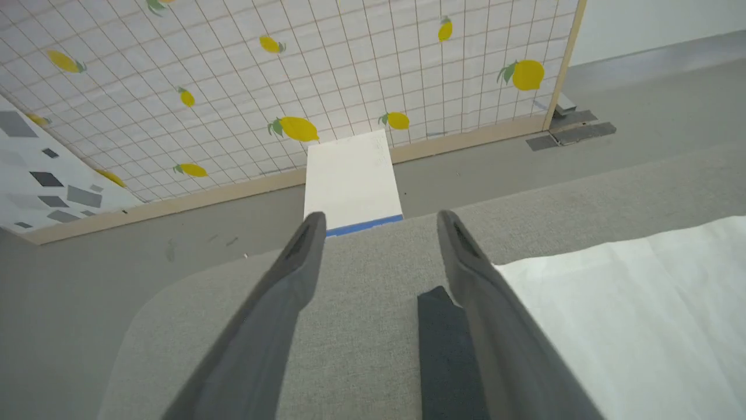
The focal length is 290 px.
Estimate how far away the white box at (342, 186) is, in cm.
70.3
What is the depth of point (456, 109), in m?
0.769
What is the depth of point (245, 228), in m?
0.871
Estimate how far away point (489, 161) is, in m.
0.838
